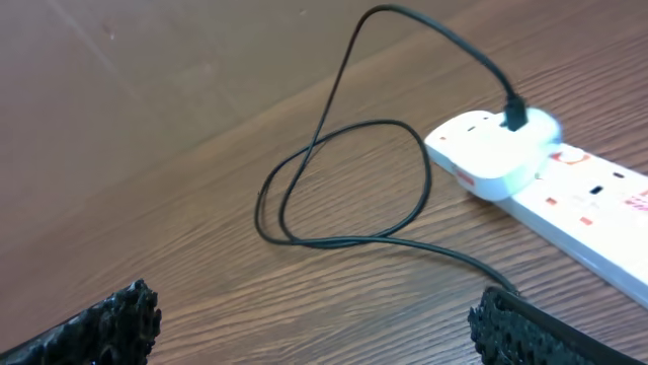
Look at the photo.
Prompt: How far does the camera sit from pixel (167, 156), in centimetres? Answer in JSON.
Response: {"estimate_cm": 65.0}

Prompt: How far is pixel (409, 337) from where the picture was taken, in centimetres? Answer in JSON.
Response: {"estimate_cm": 21.6}

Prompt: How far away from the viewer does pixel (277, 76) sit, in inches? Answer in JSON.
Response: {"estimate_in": 22.7}

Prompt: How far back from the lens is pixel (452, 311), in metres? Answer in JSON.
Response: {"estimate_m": 0.216}

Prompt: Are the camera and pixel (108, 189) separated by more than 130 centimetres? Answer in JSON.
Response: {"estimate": false}

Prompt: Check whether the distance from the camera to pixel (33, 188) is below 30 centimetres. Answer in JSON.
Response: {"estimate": false}

